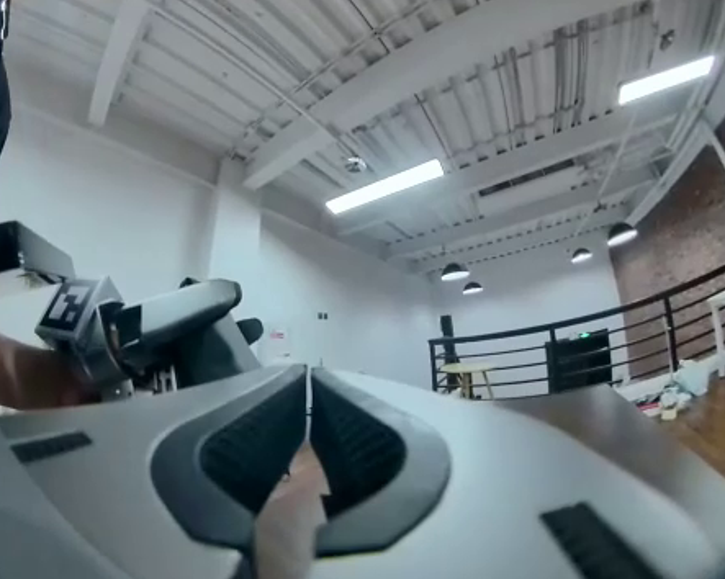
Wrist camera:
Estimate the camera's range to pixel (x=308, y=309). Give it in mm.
3043 millimetres
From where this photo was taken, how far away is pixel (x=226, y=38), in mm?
903 millimetres
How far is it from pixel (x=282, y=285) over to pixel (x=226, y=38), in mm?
2394 millimetres
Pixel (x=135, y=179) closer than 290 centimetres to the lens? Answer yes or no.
yes
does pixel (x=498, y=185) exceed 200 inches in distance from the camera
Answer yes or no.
no
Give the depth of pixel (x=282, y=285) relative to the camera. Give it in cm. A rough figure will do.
272 centimetres
